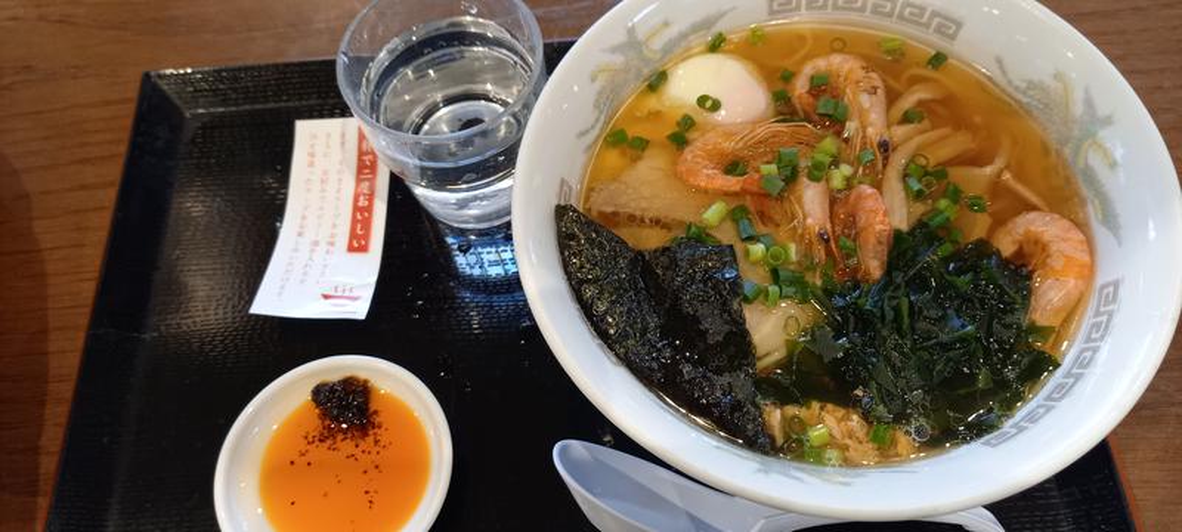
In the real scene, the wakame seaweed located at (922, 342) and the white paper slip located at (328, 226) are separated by 22.2 centimeters, point to point.
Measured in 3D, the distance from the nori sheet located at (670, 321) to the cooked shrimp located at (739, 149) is 7.6 centimeters.
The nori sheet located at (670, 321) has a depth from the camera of 28.6 centimeters.
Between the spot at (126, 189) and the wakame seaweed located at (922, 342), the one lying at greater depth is the spot at (126, 189).
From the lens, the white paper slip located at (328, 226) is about 36.8 centimeters away.
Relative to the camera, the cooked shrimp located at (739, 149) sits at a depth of 32.7 centimeters.
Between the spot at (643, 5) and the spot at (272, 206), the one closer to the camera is the spot at (643, 5).
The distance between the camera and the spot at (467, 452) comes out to 32.3 centimeters.
